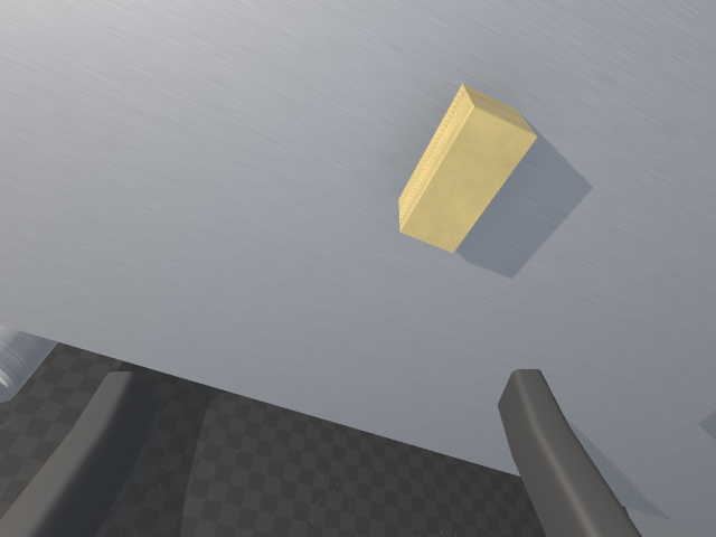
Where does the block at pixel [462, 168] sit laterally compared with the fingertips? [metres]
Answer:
0.059 m right or so.
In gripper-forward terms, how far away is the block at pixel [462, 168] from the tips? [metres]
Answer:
Looks like 0.109 m.
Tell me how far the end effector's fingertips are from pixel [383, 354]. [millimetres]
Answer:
Something like 221 mm.
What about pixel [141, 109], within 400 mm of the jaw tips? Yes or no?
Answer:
Yes.
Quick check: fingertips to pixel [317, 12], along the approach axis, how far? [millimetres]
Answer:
Close to 153 mm.
